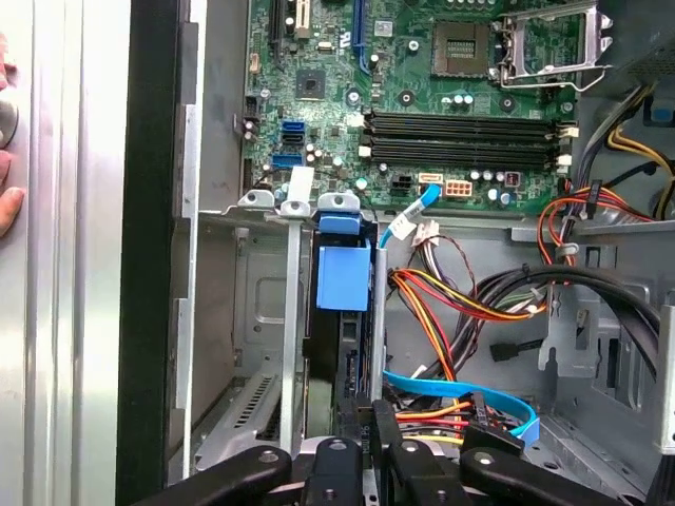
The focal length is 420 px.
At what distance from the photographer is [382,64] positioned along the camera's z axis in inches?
12.09

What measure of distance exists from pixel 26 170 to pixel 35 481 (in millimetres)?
256

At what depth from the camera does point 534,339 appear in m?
0.324

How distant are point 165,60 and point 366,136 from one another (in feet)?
0.518

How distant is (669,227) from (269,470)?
21.9 cm

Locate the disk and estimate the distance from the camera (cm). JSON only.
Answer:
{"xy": [343, 278], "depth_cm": 17.2}

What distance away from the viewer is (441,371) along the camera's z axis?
257 millimetres

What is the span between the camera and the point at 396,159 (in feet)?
0.994

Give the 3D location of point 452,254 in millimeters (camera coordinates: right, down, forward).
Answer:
(89, -3, 320)

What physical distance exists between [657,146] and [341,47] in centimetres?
25.1

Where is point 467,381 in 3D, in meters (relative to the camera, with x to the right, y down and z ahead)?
(0.103, 0.097, 0.328)

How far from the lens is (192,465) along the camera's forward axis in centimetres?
17.8

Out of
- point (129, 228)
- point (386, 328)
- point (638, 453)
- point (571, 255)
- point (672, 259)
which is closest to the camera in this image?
point (129, 228)

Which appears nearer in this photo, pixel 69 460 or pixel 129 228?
pixel 129 228

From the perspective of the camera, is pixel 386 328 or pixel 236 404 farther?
pixel 386 328

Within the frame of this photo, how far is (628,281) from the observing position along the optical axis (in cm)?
24.0

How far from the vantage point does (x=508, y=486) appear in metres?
0.096

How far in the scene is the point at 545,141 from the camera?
300 mm
